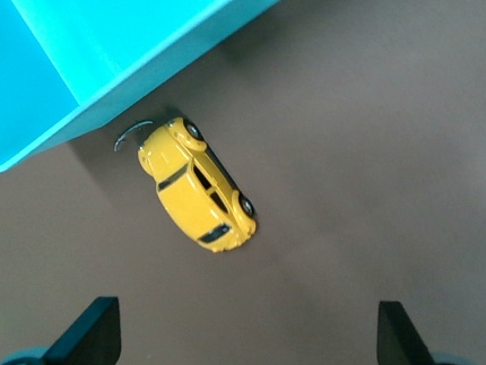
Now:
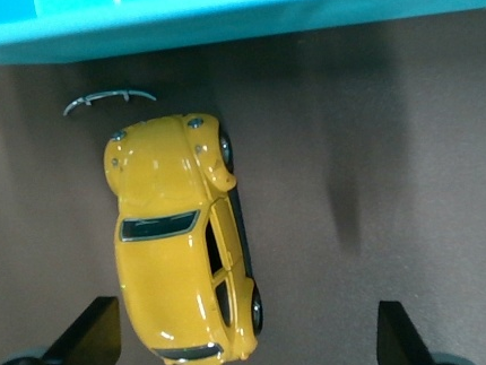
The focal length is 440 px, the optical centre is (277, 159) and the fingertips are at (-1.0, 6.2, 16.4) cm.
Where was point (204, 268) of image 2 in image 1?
[200, 187]
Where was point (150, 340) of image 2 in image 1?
[193, 235]
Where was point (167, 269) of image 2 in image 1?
[183, 195]
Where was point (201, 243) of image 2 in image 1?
[194, 176]
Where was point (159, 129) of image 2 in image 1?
[157, 134]
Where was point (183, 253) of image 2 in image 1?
[187, 184]
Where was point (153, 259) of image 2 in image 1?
[175, 193]
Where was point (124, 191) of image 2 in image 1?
[153, 170]
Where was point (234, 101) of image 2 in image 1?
[187, 104]
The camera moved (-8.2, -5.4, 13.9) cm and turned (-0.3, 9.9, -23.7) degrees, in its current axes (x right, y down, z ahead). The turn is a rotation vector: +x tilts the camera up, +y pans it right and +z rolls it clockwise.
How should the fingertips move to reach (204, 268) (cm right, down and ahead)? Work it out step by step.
In image 1: (200, 187)
Lens distortion: small
Without the rotation = (200, 187) rotated by (0.3, -9.9, 23.7) degrees = (116, 135)
Disparity in y = 135 - 268 = -133 px
Pixels from centre = 135 - 159 = -24 px
Depth = (focal length · move down - pixels from centre · move ahead) / disparity = (440 · (-5.4) - (-24) · 13.9) / (-133) = (-2376 - (-333.6)) / (-133) = -2042.4 / (-133) = 15.4 cm
Right of the camera = (x - centre x) · depth / focal length = (204 - 277) · 15.4 / 440 = -2.6 cm
Down from the camera = (y - centre y) · depth / focal length = (268 - 159) · 15.4 / 440 = 3.8 cm
From the fingertips = (right, down, depth) - fingertips = (-2.6, 3.8, 15.4) - (-1.0, 6.2, 16.4) = (-1.6, -2.4, -1.0) cm
Between the fingers? no
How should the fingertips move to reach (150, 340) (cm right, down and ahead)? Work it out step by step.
In image 1: (193, 235)
Lens distortion: small
Without the rotation = (193, 235) rotated by (0.3, -9.9, 23.7) degrees = (88, 178)
Disparity in y = 178 - 340 = -162 px
Pixels from centre = 178 - 159 = 19 px
Depth = (focal length · move down - pixels from centre · move ahead) / disparity = (440 · (-5.4) - 19 · 13.9) / (-162) = (-2376 - 264.1) / (-162) = -2640.1 / (-162) = 16.3 cm
Right of the camera = (x - centre x) · depth / focal length = (150 - 277) · 16.3 / 440 = -4.7 cm
Down from the camera = (y - centre y) · depth / focal length = (340 - 159) · 16.3 / 440 = 6.7 cm
From the fingertips = (right, down, depth) - fingertips = (-4.7, 6.7, 16.3) - (-1.0, 6.2, 16.4) = (-3.7, 0.5, -0.1) cm
Between the fingers? maybe
